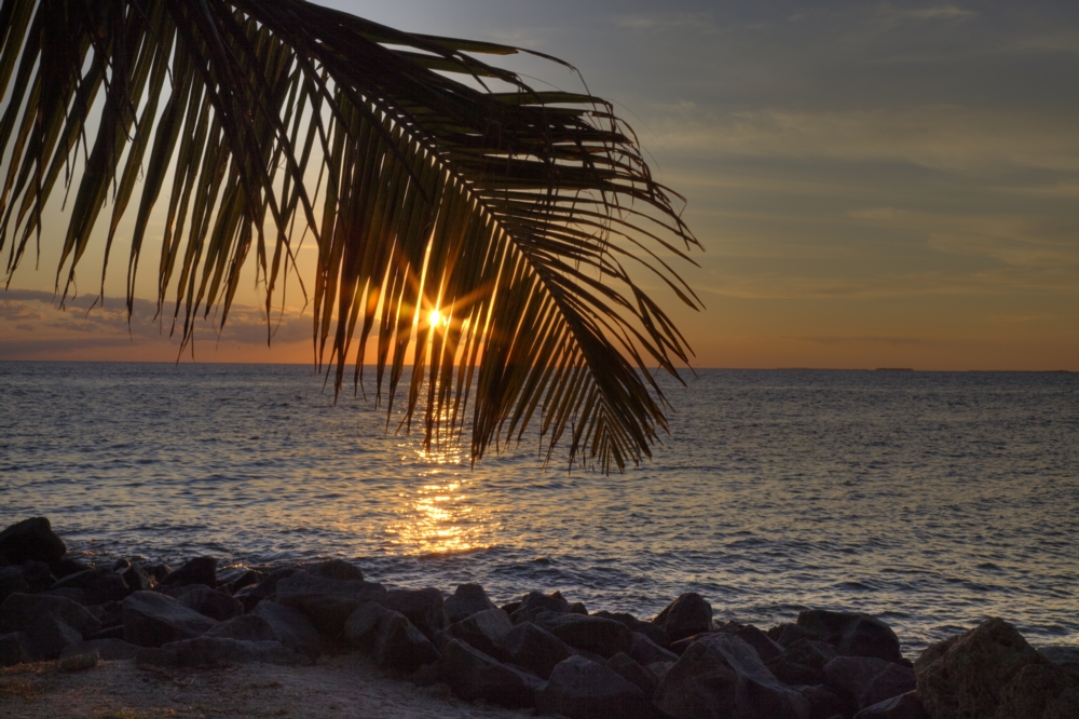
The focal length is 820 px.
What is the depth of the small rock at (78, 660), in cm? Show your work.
Endpoints: (57, 664), (99, 658)
Actual size ≈ 23.6 cm
Apparent size = sqrt((99 - 57)^2 + (664 - 658)^2) = 42 px
Depth = focal length * actual size / apparent size = 820 * 23.6 / 42 = 460.8 cm
